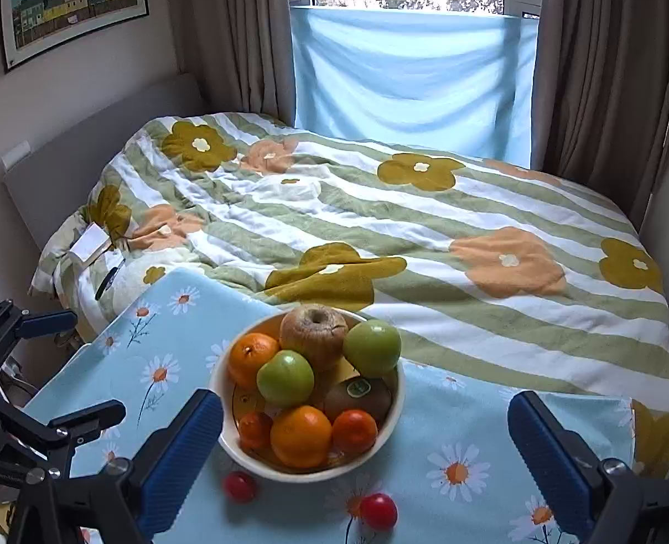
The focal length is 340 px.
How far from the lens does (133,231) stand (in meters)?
0.973

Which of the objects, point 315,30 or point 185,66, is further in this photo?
point 185,66

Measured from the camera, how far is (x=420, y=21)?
1.106 metres

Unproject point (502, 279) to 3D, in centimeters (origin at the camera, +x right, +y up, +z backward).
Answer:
(36.1, -1.2, -67.3)

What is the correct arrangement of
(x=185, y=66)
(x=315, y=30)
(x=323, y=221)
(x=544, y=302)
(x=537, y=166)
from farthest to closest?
(x=185, y=66) → (x=315, y=30) → (x=537, y=166) → (x=323, y=221) → (x=544, y=302)

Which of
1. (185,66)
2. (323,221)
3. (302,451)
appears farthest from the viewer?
(185,66)

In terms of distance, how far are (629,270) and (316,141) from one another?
1136 mm

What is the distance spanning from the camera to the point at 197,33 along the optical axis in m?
1.294

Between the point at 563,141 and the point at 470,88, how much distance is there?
17.45 inches

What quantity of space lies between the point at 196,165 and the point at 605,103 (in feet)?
5.057

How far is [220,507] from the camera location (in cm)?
25.8

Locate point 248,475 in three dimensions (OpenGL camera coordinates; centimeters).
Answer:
(-8.4, -18.5, -26.8)

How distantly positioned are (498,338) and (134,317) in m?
0.633

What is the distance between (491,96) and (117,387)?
1.534 m

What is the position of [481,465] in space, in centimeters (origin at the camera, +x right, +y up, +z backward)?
(13.7, -18.3, -26.4)

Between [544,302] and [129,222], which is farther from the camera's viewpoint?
[129,222]

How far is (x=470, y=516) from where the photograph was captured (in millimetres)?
227

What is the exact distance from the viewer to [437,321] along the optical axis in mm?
625

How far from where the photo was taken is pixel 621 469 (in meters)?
0.051

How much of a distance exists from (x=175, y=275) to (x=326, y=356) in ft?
1.108

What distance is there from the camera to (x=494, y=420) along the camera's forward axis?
11.67 inches

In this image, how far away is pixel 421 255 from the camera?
768 mm

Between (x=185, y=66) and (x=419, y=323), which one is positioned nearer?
(x=419, y=323)
